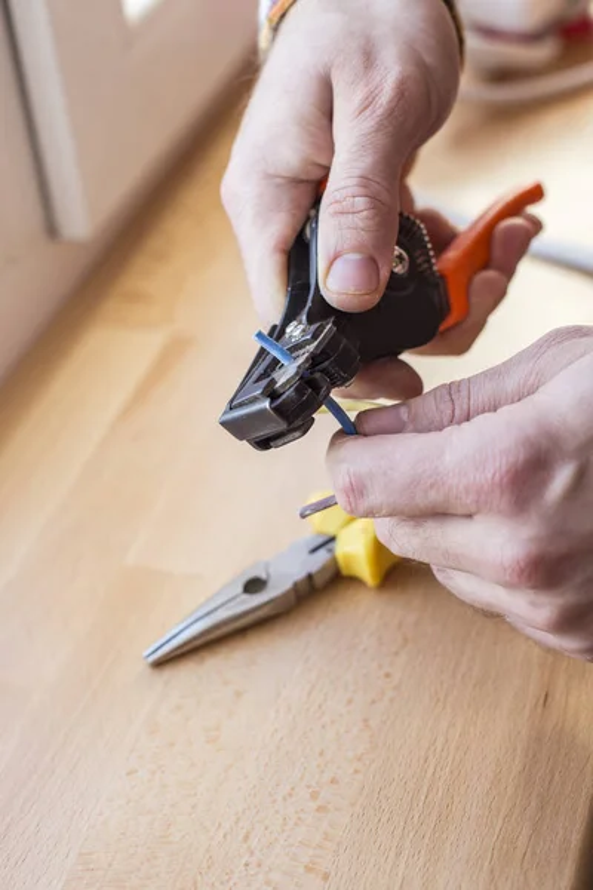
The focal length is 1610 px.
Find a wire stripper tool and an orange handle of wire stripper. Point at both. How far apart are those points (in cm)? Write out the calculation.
Wire stripper tool: at (356, 335), depth ≈ 52.1 cm
Orange handle of wire stripper: at (478, 251), depth ≈ 60.4 cm
Gap across the image ≈ 6.1 cm
Depth gap = 60.4 - 52.1 = 8.3 cm
Distance = √(gap across the image² + depth gap²) = √(6.1² + 8.3²) = 10.3 cm
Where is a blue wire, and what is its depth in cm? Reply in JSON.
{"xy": [288, 361], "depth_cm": 46.4}
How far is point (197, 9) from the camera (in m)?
0.751
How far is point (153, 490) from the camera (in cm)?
59.1
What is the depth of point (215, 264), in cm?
71.4
